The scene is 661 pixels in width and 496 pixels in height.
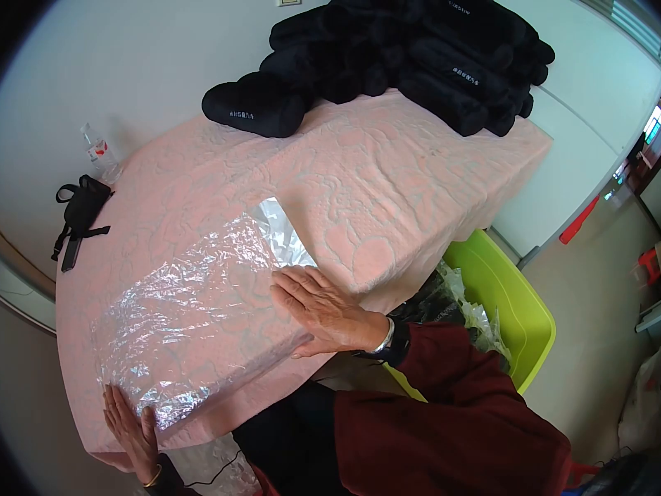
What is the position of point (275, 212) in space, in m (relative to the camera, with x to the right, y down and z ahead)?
(-0.089, -0.057, 0.403)

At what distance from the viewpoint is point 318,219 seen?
1.474 feet

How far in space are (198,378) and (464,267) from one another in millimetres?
950

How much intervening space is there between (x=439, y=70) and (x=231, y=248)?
0.71 meters

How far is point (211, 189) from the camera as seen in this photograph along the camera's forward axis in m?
0.49

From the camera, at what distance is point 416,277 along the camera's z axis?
53.8 centimetres

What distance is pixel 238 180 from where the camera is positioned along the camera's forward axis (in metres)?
0.50

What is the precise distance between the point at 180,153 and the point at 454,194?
699mm

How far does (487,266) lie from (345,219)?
0.67 meters

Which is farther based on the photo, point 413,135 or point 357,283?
point 413,135

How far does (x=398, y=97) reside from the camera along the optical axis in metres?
0.71

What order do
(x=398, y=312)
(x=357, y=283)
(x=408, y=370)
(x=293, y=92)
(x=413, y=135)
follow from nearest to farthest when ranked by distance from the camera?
1. (x=408, y=370)
2. (x=357, y=283)
3. (x=293, y=92)
4. (x=413, y=135)
5. (x=398, y=312)

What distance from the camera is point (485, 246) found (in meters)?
0.77

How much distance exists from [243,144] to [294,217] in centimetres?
28.4

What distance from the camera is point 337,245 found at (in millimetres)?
420

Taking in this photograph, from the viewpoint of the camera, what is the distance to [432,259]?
0.52 meters

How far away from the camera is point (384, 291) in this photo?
512 mm

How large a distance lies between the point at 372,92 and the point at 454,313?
0.76 m

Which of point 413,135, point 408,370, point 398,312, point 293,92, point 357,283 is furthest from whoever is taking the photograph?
point 398,312

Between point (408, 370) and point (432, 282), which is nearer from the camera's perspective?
point (408, 370)

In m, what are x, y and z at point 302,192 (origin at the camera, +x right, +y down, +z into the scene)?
(-0.055, -0.108, 0.484)

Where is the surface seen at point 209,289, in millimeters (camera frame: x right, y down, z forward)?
(-197, 64, 374)
